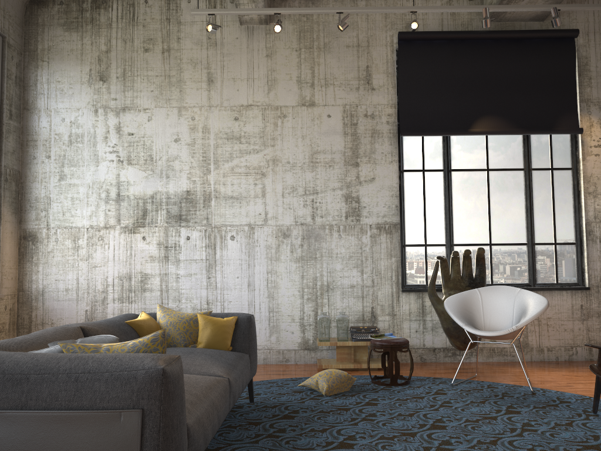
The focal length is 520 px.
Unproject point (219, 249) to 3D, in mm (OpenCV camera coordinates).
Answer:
(-1093, 95, 7044)

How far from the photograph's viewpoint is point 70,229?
23.2 feet

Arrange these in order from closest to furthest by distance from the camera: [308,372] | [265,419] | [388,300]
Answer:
[265,419], [308,372], [388,300]

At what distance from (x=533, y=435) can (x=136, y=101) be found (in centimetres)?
621

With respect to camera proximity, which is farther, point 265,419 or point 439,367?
point 439,367

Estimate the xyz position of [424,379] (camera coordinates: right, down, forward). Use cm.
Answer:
(137, 152, 576)

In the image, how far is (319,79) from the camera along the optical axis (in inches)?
283

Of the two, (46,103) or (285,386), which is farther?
(46,103)

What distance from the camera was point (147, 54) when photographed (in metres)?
7.23

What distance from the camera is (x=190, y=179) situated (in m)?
7.11

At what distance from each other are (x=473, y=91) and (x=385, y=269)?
275 centimetres

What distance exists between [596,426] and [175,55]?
6.52 meters

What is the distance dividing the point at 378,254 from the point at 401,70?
2559 millimetres

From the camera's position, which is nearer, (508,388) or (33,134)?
(508,388)

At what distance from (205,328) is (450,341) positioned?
11.6ft

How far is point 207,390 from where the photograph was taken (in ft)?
9.82

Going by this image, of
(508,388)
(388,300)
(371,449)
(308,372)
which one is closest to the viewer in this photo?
(371,449)

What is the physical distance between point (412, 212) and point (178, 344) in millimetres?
4049

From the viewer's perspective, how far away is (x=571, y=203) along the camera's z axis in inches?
282

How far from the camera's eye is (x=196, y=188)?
23.3ft

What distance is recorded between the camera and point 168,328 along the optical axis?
4.33 m

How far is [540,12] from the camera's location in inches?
274

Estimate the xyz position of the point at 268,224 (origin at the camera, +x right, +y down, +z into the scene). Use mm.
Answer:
(-434, -240, 7065)
